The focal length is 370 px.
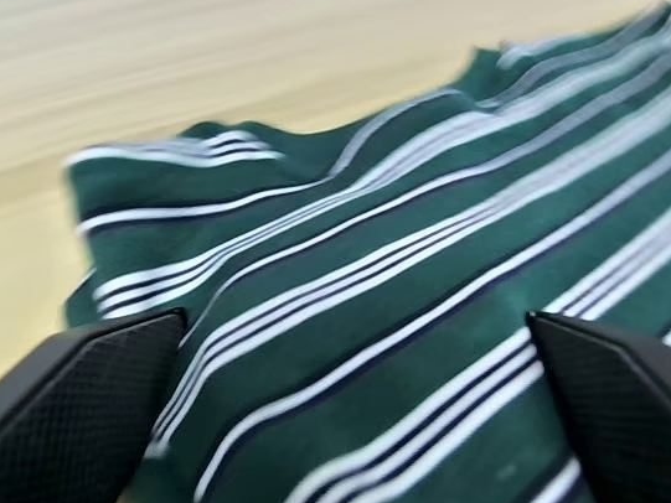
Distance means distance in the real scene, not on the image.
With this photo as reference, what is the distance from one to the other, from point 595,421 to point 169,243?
113 millimetres

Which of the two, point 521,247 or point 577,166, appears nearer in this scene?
point 521,247

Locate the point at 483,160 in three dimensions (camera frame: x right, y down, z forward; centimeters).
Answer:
(5.3, -3.2, 13.7)

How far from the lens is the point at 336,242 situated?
106mm

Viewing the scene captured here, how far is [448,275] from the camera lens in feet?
0.309

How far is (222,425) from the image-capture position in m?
0.070

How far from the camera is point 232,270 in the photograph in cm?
10.4

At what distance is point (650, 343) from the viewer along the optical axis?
65 millimetres

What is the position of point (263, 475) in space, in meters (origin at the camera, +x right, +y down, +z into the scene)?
(-0.013, 0.039, 0.063)

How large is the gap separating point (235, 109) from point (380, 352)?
16.4cm

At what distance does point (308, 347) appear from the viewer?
81 millimetres

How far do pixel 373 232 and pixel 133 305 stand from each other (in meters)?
0.068

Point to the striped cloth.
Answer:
[408, 319]

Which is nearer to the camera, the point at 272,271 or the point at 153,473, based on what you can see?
the point at 153,473

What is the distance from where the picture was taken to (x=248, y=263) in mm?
105

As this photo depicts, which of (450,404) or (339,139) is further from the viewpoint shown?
(339,139)

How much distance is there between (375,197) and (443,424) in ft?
0.235

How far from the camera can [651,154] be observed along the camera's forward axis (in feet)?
0.525
